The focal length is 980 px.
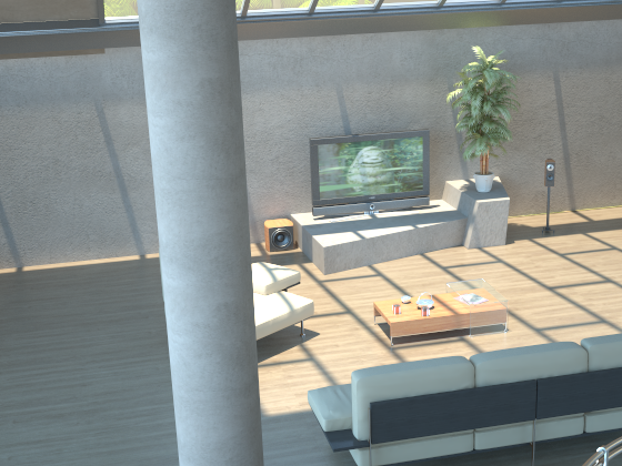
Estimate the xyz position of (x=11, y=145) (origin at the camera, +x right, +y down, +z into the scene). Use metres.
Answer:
(-3.61, -1.05, 12.00)

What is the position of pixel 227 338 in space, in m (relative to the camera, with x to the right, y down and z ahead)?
(-0.35, 0.44, 4.12)

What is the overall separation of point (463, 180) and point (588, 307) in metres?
3.53

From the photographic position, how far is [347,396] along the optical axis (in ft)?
23.7

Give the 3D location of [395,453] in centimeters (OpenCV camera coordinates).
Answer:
(61, 157, 697)

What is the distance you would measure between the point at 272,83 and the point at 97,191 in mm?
2578

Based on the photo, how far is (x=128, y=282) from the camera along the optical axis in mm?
11693

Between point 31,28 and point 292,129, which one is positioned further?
point 292,129

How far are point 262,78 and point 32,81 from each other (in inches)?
109

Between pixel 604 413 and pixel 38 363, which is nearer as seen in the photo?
pixel 604 413

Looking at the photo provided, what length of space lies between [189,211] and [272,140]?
347 inches

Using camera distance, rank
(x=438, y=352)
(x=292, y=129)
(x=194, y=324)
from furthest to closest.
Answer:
1. (x=292, y=129)
2. (x=438, y=352)
3. (x=194, y=324)

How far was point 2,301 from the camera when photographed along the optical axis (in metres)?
11.2

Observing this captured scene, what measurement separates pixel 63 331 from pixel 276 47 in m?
4.49

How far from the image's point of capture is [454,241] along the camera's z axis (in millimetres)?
12522

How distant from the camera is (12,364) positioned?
9.49 m

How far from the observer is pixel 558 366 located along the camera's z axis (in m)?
7.04

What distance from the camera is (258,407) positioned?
4.34 meters

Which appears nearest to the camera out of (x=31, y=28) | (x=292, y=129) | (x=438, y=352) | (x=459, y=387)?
(x=459, y=387)

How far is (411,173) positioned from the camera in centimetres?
1280

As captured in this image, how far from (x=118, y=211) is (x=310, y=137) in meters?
2.63

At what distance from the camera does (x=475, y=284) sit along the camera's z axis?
1012 centimetres

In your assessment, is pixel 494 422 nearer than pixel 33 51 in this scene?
Yes
